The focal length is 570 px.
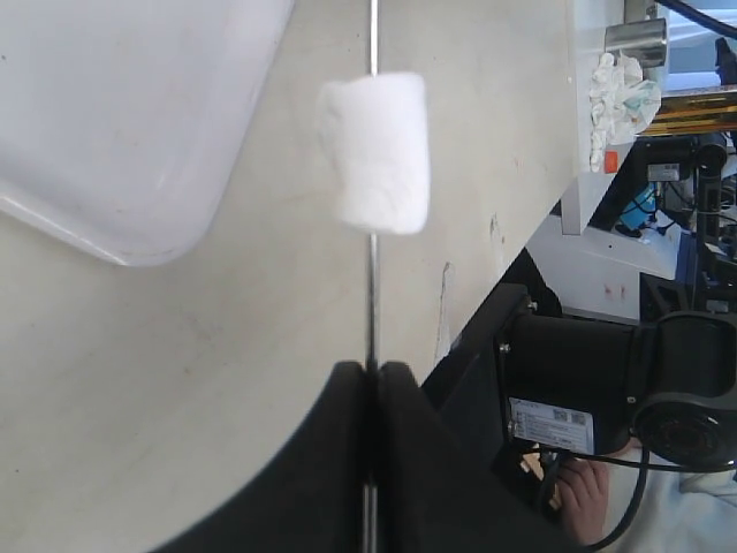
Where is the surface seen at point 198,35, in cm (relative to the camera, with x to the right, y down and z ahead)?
(-6.0, -7.7, 20.3)

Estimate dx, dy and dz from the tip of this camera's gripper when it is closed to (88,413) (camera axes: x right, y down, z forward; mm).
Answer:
(-85, 17, 52)

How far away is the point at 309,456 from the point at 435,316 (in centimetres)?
31.2

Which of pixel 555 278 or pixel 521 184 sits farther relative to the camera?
pixel 555 278

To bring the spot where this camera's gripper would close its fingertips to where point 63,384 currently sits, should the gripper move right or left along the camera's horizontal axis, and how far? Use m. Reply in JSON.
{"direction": "left", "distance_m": 0.089}

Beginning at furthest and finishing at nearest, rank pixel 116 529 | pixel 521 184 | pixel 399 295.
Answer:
pixel 521 184, pixel 399 295, pixel 116 529

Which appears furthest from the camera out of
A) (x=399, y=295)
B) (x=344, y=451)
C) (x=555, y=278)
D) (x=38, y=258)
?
(x=555, y=278)

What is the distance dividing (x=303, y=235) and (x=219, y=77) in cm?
7.9

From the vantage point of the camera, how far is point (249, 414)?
0.231 meters

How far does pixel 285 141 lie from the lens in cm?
24.7

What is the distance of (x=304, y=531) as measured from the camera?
6.1cm

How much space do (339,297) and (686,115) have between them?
1.028 metres

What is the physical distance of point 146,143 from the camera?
0.609 feet

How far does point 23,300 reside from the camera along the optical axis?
15.5 centimetres

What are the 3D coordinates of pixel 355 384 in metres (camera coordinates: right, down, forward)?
(-0.002, 0.024, 0.103)

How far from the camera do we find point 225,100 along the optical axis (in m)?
0.214

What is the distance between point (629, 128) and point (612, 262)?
0.636 meters

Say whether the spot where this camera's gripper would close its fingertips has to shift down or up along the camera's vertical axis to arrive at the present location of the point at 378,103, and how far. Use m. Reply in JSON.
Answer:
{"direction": "up", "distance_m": 0.058}

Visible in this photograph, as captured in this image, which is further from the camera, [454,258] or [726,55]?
[726,55]

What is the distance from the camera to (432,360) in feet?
1.256

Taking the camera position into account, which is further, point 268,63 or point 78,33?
point 268,63

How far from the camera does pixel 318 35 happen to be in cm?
26.7

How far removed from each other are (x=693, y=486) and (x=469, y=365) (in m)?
0.978

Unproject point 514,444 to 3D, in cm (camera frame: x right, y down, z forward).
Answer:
(11.7, 15.4, 45.5)

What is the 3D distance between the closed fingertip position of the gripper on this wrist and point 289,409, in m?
0.144

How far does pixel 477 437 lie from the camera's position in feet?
1.362

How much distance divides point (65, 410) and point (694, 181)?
136.5 cm
